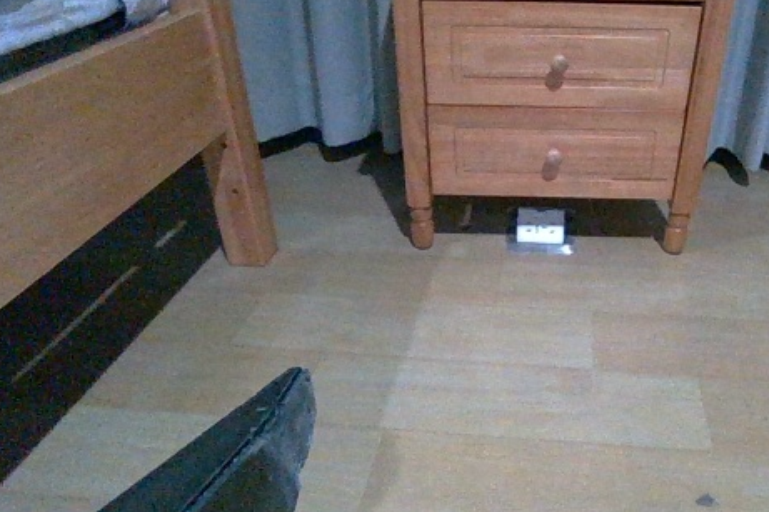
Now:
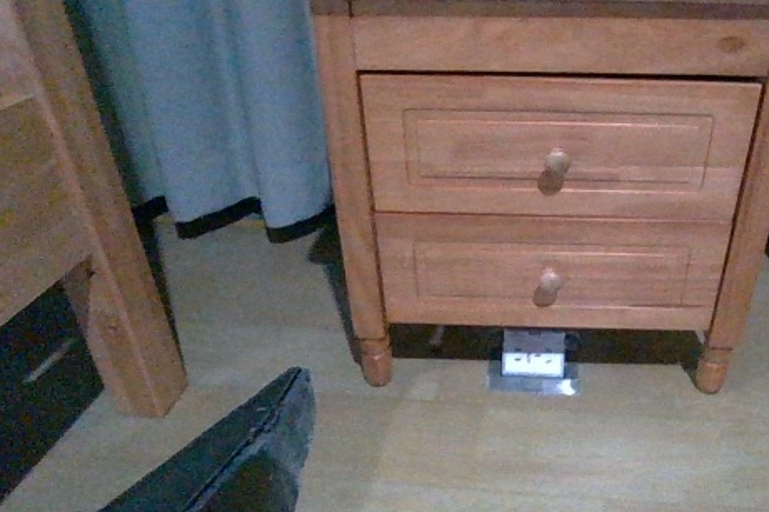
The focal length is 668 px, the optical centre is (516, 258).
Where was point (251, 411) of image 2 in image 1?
on the gripper
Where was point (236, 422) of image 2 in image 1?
on the gripper
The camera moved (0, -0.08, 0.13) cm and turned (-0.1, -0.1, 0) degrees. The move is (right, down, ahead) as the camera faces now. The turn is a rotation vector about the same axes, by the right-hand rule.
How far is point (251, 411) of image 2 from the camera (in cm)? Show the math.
Match in image 1: it moves with the camera, so can't triangulate
Estimated depth ~ 8.8 cm
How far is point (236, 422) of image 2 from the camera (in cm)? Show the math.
Match in image 1: it moves with the camera, so can't triangulate
Estimated depth ~ 8.5 cm
